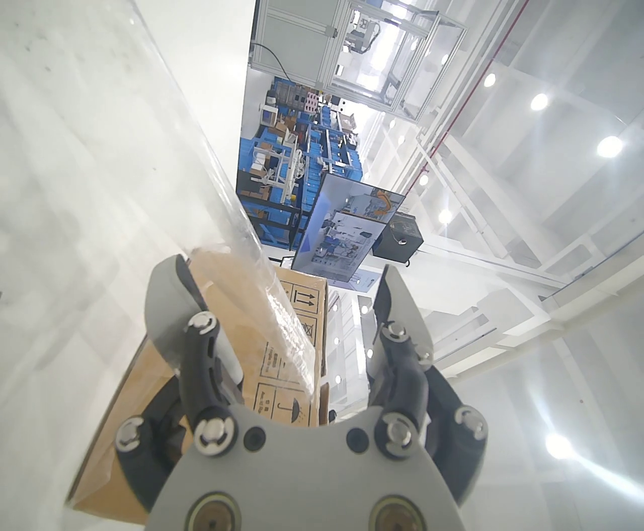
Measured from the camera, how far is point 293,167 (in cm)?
267.0

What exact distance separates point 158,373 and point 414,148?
6756 mm

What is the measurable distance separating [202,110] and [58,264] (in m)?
0.173

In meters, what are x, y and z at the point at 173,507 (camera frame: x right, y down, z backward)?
(-0.028, 0.049, -0.046)

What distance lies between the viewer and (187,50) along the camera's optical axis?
148mm

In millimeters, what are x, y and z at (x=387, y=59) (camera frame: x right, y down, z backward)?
(980, -2603, -2842)

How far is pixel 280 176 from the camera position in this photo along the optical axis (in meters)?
2.936

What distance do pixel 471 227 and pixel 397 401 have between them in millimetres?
5483

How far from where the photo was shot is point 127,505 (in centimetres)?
13.4

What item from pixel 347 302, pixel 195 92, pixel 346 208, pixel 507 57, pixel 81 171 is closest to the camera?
pixel 81 171

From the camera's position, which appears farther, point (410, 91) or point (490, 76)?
point (490, 76)

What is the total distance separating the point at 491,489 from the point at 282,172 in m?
6.212

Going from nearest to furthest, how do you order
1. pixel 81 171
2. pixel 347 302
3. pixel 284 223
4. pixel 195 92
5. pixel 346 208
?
pixel 81 171 → pixel 195 92 → pixel 346 208 → pixel 284 223 → pixel 347 302

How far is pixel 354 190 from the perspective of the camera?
7.264ft

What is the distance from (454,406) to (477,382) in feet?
20.993

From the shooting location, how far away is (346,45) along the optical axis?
240.5 centimetres

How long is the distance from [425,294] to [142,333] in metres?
4.389

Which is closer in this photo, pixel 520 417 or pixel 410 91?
pixel 410 91

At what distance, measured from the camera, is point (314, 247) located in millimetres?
2806

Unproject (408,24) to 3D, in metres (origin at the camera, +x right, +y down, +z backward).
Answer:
(1.050, -2.569, -2.329)

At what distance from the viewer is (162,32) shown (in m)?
0.117

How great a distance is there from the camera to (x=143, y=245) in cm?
16.2
